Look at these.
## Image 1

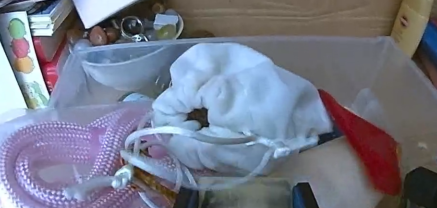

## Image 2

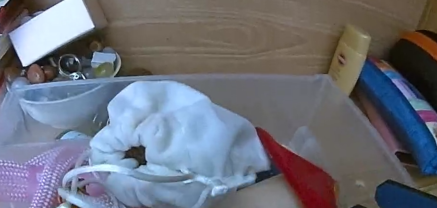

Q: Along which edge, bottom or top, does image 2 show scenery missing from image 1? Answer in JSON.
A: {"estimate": "top"}
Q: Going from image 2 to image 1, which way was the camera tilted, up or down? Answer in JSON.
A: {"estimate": "down"}
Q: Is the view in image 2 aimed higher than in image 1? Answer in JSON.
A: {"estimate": "yes"}
